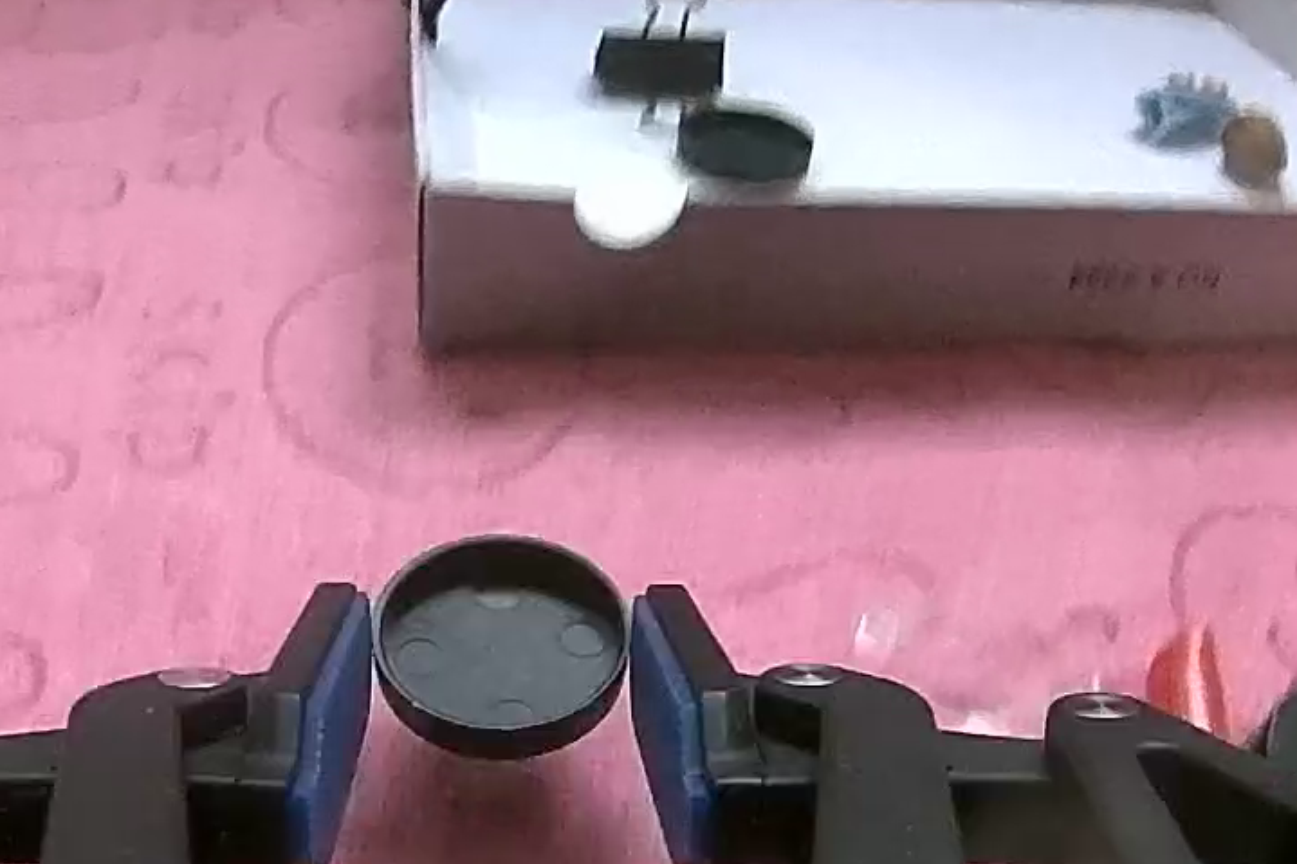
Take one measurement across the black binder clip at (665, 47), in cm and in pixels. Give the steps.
Real size ~ 3.4 cm
Edges: (597, 47), (724, 47)
Size in the image = 724 - 597 = 127 px
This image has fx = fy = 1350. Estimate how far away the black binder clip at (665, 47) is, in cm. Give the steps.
Depth = focal length * real size / size in the image = 1350 * 3.4 / 127 = 36.1 cm
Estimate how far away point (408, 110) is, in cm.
35.8
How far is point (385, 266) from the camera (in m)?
0.290
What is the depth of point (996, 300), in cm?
26.0
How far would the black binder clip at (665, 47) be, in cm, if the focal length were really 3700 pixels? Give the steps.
Depth = focal length * real size / size in the image = 3700 * 3.4 / 127 = 99.1 cm
